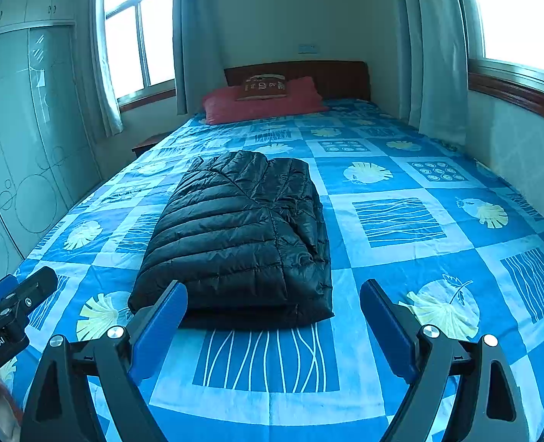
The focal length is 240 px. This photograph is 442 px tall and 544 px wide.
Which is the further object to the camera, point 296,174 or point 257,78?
point 257,78

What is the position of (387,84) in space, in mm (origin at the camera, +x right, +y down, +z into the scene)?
(755, -902, 1235)

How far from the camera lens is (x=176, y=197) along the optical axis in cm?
39.7

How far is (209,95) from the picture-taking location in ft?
5.253

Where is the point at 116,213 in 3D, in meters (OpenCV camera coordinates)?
(-0.425, -0.020, 0.546)

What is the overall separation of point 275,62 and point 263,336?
190.4 cm

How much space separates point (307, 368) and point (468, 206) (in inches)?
19.53

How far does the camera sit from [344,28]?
137.7 centimetres

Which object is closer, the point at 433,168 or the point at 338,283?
the point at 338,283

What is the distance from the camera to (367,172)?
0.595 m

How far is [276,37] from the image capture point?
58.11 inches

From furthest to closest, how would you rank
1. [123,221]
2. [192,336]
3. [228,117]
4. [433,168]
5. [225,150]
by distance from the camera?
[228,117], [225,150], [433,168], [123,221], [192,336]

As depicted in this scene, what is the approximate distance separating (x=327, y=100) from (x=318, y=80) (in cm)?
17.6

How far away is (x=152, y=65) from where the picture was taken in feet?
5.543

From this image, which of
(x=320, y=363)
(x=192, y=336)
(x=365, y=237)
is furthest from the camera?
(x=365, y=237)

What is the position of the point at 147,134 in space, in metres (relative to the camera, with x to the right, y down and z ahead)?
(-1.179, -0.822, 1.919)

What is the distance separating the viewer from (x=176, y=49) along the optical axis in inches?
55.42

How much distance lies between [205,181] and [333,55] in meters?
1.801

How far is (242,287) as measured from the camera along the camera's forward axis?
22.2 cm

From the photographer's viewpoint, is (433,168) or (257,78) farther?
(257,78)

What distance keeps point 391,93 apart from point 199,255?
1530 millimetres

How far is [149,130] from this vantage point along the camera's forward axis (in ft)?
6.245

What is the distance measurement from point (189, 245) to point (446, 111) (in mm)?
866
